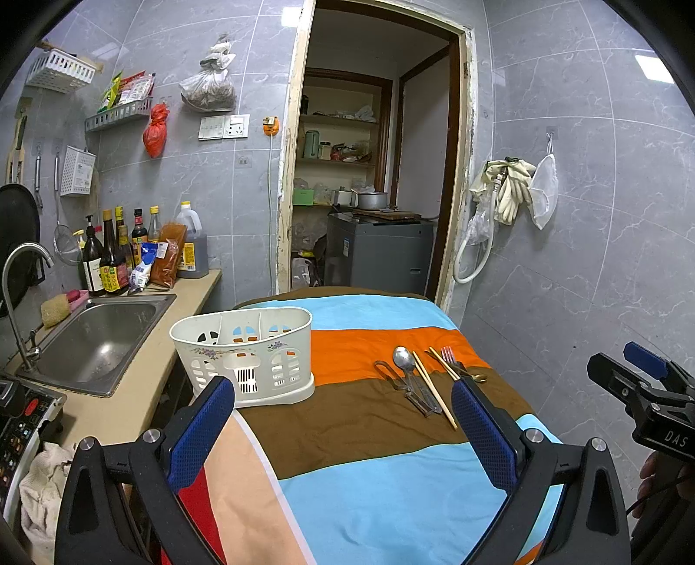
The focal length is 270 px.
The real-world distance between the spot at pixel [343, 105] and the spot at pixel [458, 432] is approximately 241 cm.
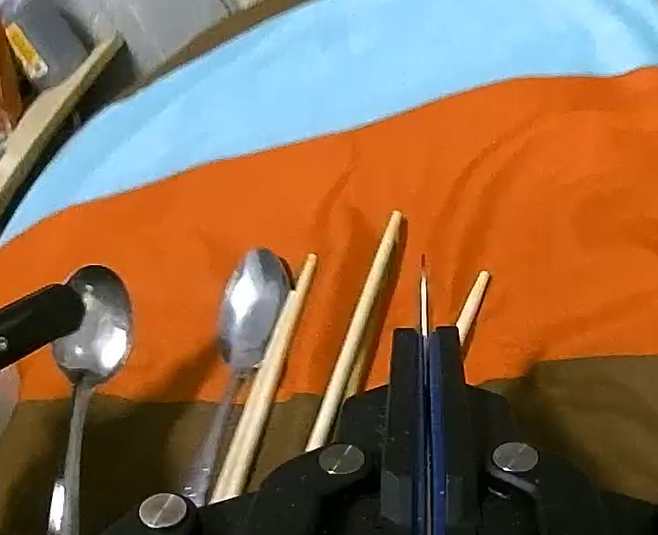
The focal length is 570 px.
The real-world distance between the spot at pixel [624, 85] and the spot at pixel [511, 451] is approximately 22 cm.
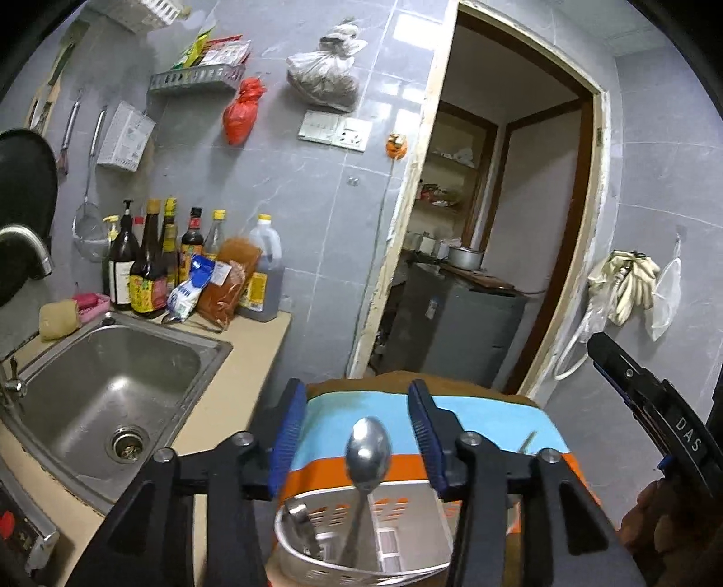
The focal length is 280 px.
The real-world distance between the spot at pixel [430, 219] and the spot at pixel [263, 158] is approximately 167 cm.
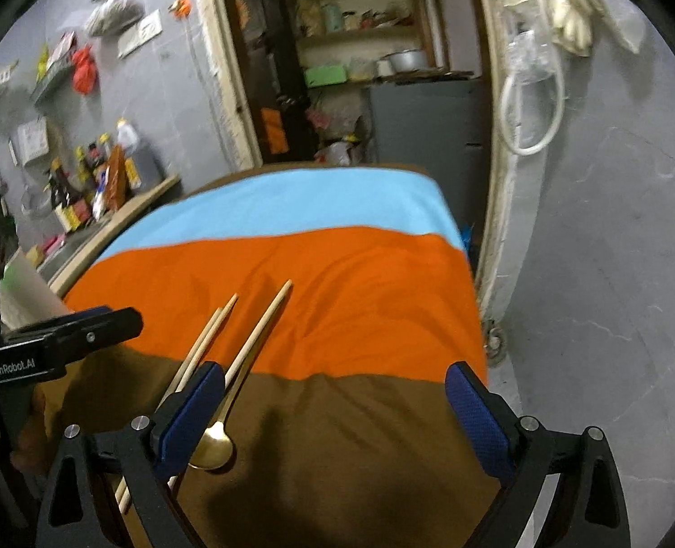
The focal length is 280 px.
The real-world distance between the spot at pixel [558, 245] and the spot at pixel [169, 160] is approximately 113 cm.
